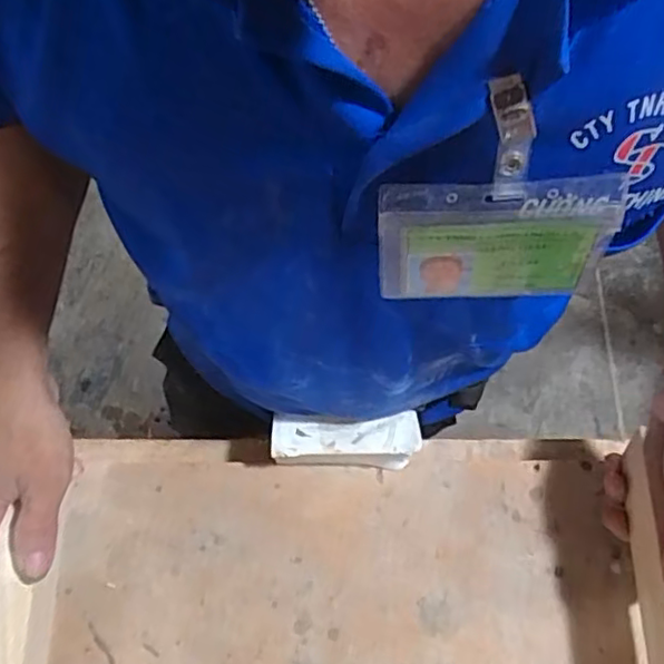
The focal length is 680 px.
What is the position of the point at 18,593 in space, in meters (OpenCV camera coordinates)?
(-0.215, 0.179, 0.465)

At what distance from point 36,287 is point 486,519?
1.325 ft

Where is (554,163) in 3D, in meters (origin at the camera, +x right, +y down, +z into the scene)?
(0.087, -0.066, 0.267)

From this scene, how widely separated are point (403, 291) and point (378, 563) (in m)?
0.314

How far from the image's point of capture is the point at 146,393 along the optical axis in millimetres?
1519

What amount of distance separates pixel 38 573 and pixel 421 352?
0.988ft

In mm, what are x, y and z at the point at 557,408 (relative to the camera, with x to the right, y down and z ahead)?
(496, 168, 1494)

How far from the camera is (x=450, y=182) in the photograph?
274 mm

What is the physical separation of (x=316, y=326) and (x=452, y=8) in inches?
8.25

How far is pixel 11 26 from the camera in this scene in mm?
280

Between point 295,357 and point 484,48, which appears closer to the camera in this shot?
point 484,48

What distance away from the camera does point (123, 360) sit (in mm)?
1533

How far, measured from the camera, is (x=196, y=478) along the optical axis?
1.947 feet

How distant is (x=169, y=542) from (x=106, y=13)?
44.2cm

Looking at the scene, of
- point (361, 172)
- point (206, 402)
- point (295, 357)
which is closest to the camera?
point (361, 172)

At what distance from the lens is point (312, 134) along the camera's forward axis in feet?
0.854

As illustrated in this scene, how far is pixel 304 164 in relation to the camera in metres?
0.275

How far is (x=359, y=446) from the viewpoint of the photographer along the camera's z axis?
1.815 feet

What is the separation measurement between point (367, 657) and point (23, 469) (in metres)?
0.302

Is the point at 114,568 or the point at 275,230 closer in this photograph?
the point at 275,230

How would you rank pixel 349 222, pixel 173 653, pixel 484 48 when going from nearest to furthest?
pixel 484 48
pixel 349 222
pixel 173 653

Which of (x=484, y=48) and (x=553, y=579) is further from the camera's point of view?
(x=553, y=579)

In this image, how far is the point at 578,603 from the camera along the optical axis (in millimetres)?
562
